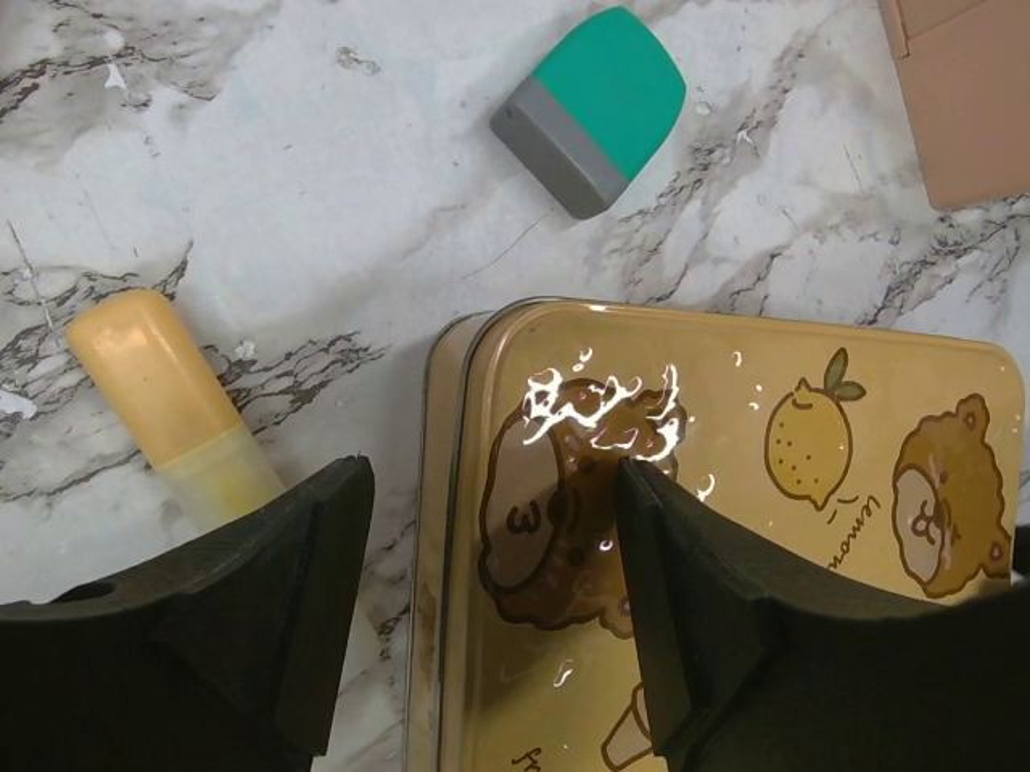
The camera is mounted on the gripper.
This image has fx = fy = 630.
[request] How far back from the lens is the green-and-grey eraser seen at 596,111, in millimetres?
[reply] 182
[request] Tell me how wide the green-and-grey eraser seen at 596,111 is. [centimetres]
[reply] 5.4
